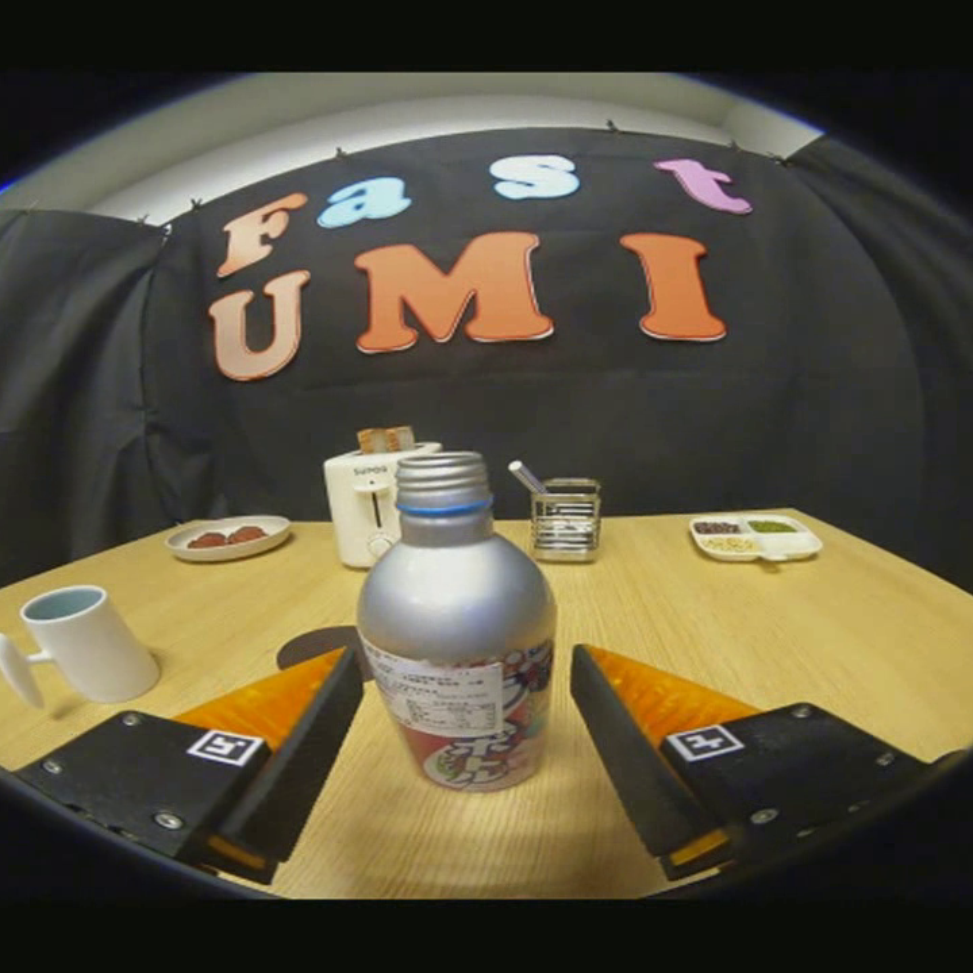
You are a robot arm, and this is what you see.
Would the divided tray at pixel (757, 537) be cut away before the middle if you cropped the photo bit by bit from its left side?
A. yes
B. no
B
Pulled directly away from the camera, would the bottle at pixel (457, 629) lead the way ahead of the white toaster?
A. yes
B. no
B
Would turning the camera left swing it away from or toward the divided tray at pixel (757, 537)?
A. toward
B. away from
B
